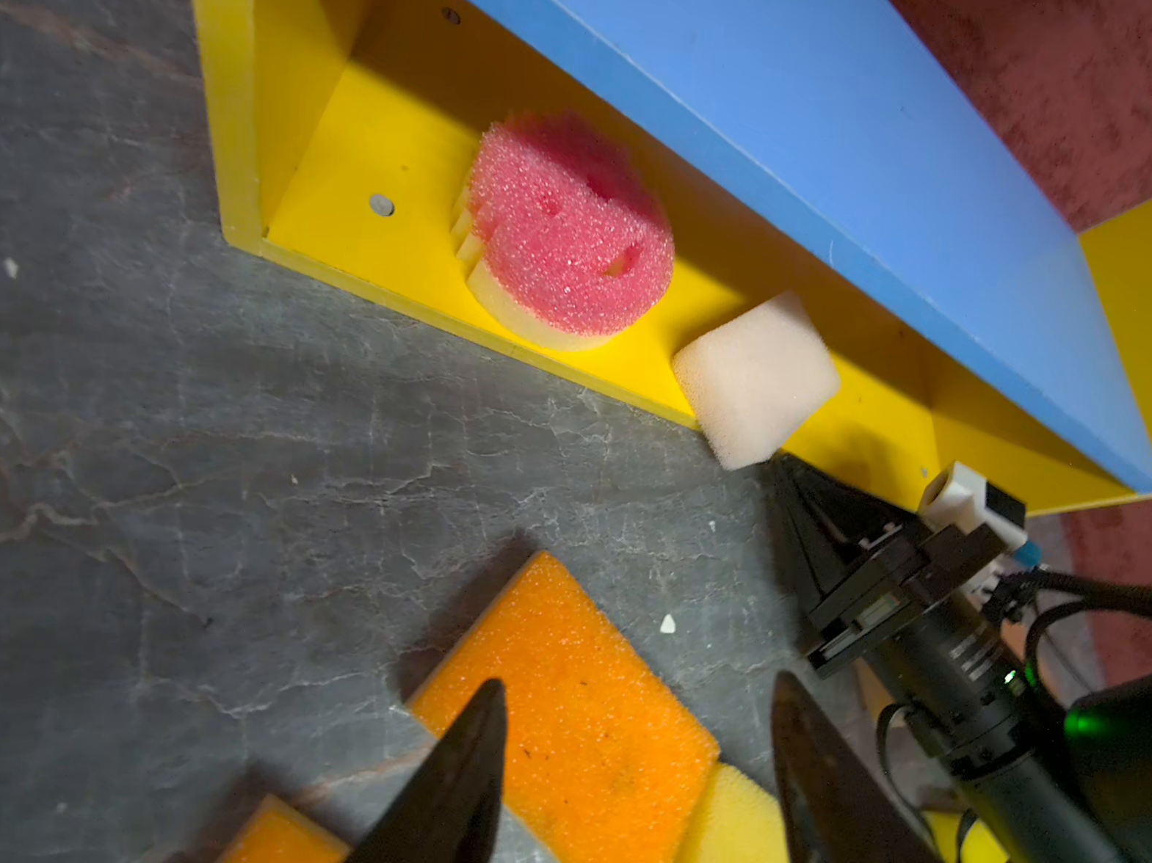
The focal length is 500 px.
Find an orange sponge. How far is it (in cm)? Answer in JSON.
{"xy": [582, 705], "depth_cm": 19.0}
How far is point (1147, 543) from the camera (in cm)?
58.2
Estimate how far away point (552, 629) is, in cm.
19.2
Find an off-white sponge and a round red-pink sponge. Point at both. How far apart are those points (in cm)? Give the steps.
Off-white sponge: at (757, 379), depth ≈ 28.0 cm
Round red-pink sponge: at (570, 228), depth ≈ 21.8 cm
Offset across the image ≈ 11.3 cm
Depth offset = 28.0 - 21.8 = 6.2 cm
Distance = √(offset across the image² + depth offset²) = √(11.3² + 6.2²) = 12.9 cm
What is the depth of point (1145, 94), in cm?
51.5
